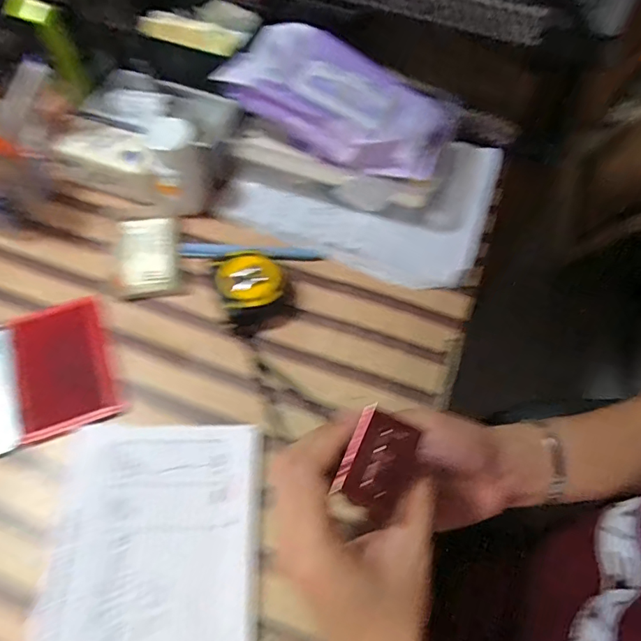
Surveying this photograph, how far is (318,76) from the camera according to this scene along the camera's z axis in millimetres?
487

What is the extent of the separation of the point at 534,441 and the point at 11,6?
585 mm

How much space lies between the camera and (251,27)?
0.546 m

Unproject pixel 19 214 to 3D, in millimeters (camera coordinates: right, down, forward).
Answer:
(-305, -107, 498)

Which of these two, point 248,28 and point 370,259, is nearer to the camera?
point 370,259

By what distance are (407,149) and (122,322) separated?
1.028 ft

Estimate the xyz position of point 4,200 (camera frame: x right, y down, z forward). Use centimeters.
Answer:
(-31.3, -11.9, 48.8)

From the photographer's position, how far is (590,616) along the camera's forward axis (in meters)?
0.318

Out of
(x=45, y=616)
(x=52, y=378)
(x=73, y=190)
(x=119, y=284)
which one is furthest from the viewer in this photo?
(x=73, y=190)

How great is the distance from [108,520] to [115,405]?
9.4cm

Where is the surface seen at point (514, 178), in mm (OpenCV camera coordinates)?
(221, -162, 560)

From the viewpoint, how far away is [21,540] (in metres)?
0.364

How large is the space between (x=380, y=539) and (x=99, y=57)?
0.536m

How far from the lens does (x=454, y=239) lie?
50.4 cm

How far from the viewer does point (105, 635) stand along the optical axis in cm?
32.6

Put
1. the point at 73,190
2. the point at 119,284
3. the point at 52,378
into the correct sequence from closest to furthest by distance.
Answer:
the point at 52,378 < the point at 119,284 < the point at 73,190

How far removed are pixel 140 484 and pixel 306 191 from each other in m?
0.323

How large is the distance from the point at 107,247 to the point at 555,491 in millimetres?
449

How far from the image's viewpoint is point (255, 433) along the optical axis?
0.403 m

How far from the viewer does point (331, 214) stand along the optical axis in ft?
1.679

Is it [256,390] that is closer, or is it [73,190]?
[256,390]

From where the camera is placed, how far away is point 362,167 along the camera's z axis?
1.617 feet

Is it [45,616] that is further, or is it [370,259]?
[370,259]
